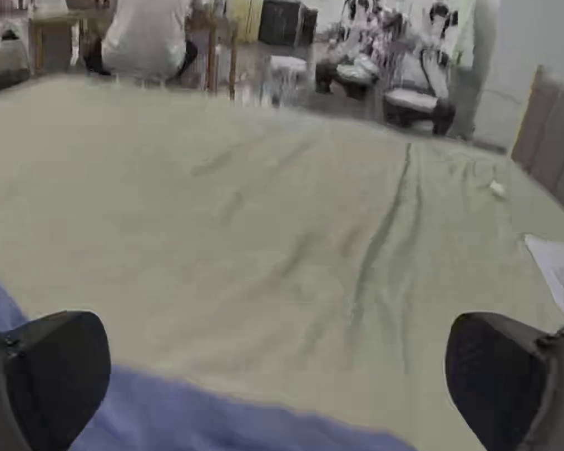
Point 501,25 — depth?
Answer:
About 2049 mm
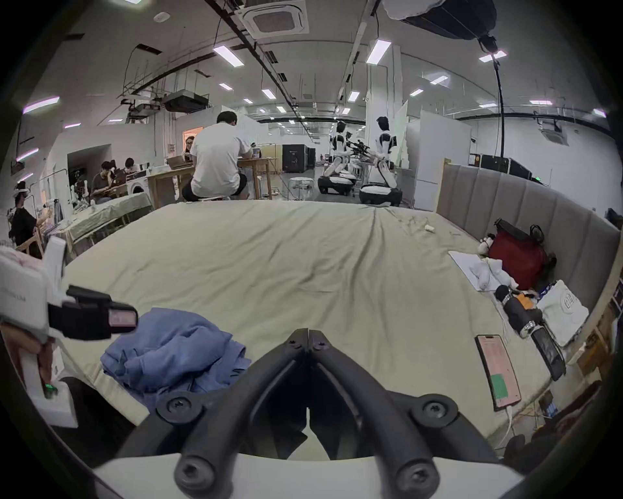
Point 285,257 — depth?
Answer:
About 499 mm
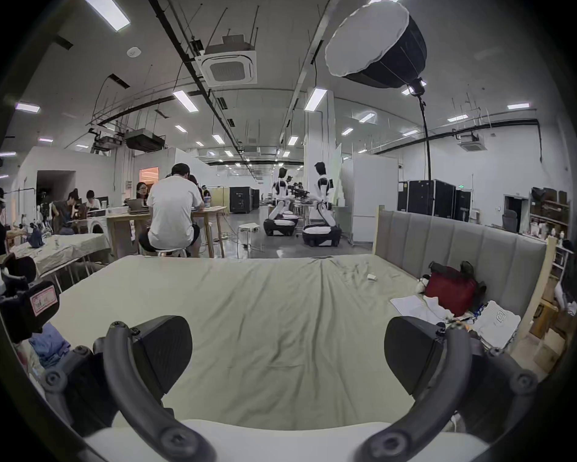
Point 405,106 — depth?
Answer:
About 4788 mm
